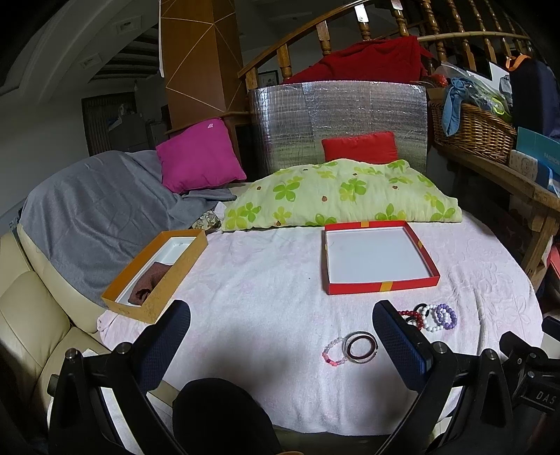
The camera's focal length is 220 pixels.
Operator: distance from camera to pixel (336, 151)?
Robot: 1.07m
Operator: Pixel (292, 248): more than 1m from the lens or not?
Robot: no
Operator: Which is closest to the camera between pixel (367, 382) and pixel (183, 81)?
Robot: pixel (367, 382)
